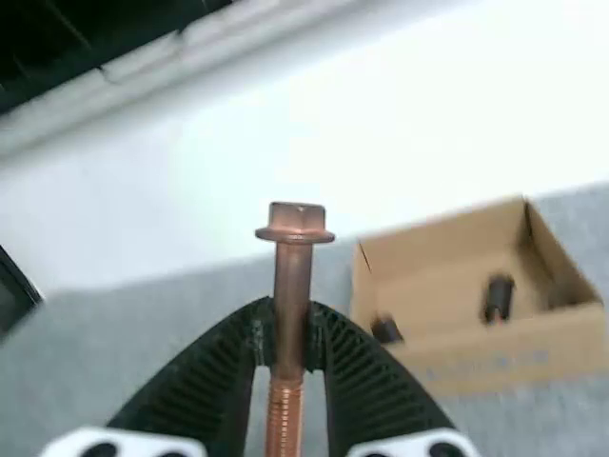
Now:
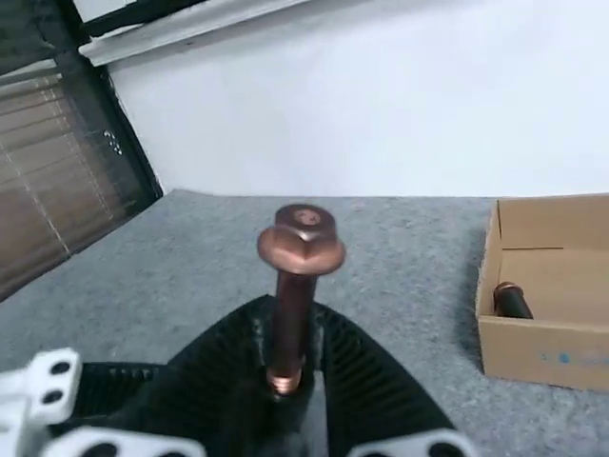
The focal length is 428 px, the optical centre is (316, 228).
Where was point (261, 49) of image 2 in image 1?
[119, 138]
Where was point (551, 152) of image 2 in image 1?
[399, 189]
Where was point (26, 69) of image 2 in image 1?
out of view
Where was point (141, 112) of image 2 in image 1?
[2, 218]
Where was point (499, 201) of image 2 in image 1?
[360, 241]
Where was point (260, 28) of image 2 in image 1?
[114, 119]
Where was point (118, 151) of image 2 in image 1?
out of view
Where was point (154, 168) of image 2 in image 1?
[27, 274]
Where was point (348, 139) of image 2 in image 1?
[224, 208]
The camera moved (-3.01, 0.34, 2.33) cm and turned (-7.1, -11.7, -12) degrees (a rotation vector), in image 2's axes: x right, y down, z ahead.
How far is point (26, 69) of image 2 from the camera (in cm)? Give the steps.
In image 1: out of view, so can't triangulate
Depth by eye ≈ 56.8 cm
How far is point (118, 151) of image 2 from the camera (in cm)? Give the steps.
In image 1: out of view, so can't triangulate
Depth by eye ≈ 69.1 cm
